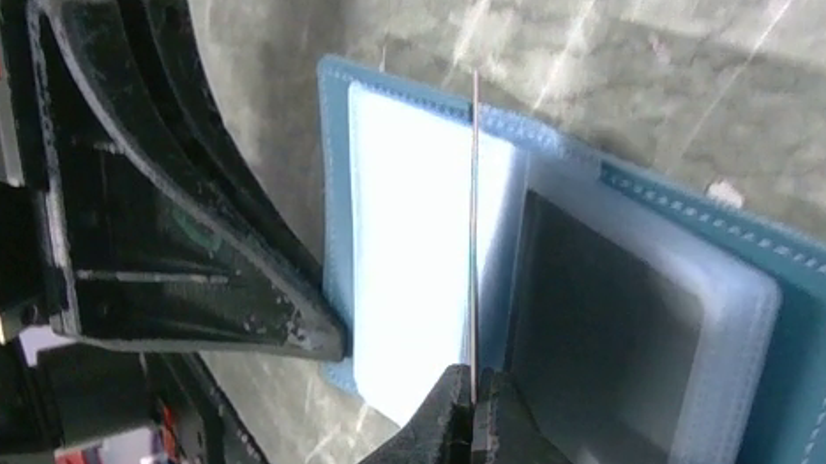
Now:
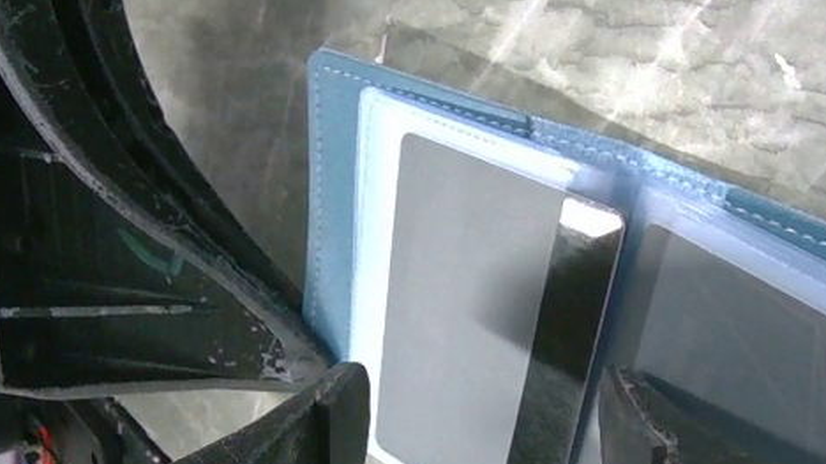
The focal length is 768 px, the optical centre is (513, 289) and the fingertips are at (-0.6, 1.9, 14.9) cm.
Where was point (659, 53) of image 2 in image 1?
[568, 42]
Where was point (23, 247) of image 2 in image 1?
[99, 222]
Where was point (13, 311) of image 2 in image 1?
[88, 273]
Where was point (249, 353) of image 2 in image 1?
[276, 322]
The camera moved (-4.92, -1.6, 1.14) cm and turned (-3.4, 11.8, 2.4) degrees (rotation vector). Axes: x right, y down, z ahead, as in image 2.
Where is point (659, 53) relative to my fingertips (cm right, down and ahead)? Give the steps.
Same point in image 1: (568, 42)
Lens distortion: small
Without the rotation = (568, 42) rotated by (3.4, -11.8, -2.4) degrees = (397, -10)
Parallax in x = 397 - 659 = -262 px
Pixels from centre = 397 - 513 = -116 px
Depth = (focal length × move right - pixels from centre × move ahead) / parallax = (768 × (-4.92) - (-116) × 1.14) / (-262) = (-3778.56 - (-132.24)) / (-262) = -3646.32 / (-262) = 13.9 cm
Right of the camera = (x - centre x) × depth / focal length = (659 - 513) × 13.9 / 768 = 2.6 cm
Down from the camera = (y - centre y) × depth / focal length = (53 - 289) × 13.9 / 768 = -4.3 cm
Offset = (right, down, depth) - fingertips = (2.6, -4.3, 13.9) - (-0.6, 1.9, 14.9) = (3.2, -6.2, -1.0) cm
Would the fingertips close on that exact spot? no
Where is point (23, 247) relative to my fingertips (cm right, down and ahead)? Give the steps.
Same point in image 1: (99, 222)
Lens distortion: small
Without the rotation = (99, 222) rotated by (3.4, -11.8, -2.4) degrees = (-143, 186)
Parallax in x = -143 - 23 = -166 px
Pixels from centre = -143 - 513 = -656 px
Depth = (focal length × move right - pixels from centre × move ahead) / parallax = (768 × (-4.92) - (-656) × 1.14) / (-166) = (-3778.56 - (-747.84)) / (-166) = -3030.72 / (-166) = 18.3 cm
Right of the camera = (x - centre x) × depth / focal length = (23 - 513) × 18.3 / 768 = -11.7 cm
Down from the camera = (y - centre y) × depth / focal length = (247 - 289) × 18.3 / 768 = -1.0 cm
Offset = (right, down, depth) - fingertips = (-11.7, -1.0, 18.3) - (-0.6, 1.9, 14.9) = (-11.1, -2.9, 3.4) cm
Would the fingertips close on that exact spot? no
